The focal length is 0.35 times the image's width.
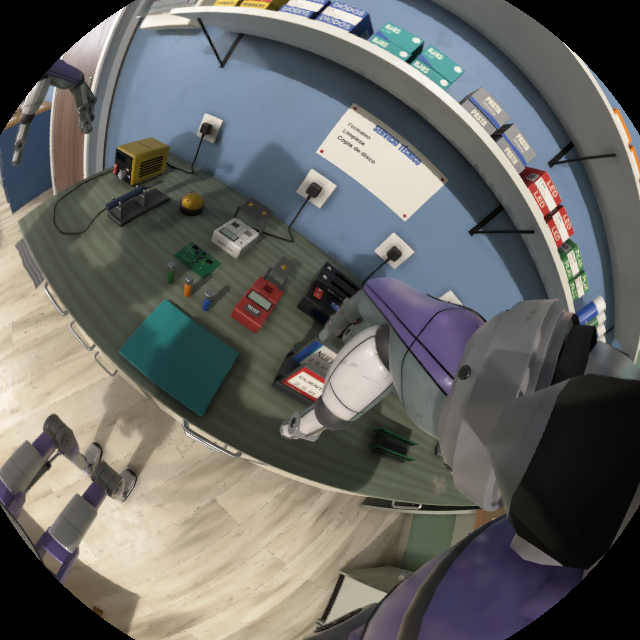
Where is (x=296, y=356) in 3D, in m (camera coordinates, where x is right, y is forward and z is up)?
(-0.041, 0.380, -0.063)

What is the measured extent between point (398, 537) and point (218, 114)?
8.136ft

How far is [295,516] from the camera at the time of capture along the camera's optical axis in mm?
861

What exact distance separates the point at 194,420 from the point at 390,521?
1680mm

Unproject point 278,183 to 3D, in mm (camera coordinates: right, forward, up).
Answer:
(-119, 550, 392)

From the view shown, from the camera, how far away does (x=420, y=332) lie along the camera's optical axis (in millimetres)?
68

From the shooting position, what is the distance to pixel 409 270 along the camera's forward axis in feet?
2.051

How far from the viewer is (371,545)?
2.989 feet

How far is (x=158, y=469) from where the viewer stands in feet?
2.160

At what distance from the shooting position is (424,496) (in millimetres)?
402

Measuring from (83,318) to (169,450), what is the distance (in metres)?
0.858

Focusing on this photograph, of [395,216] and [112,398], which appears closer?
[395,216]

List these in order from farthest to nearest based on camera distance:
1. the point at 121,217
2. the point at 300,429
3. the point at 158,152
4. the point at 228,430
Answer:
1. the point at 158,152
2. the point at 121,217
3. the point at 228,430
4. the point at 300,429

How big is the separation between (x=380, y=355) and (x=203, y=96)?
33.12 inches

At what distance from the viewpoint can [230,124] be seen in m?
0.434

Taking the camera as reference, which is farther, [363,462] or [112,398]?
[112,398]

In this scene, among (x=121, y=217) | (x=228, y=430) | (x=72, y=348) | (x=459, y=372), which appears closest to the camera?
(x=459, y=372)

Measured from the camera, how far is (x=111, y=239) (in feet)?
0.966

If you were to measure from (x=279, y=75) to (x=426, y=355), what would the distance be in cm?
69.8

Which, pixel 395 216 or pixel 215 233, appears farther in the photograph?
pixel 395 216

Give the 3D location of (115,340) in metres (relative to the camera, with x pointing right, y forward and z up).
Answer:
(-0.320, 0.243, -0.032)

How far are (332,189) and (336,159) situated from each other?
84 mm

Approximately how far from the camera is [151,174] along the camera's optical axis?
400mm
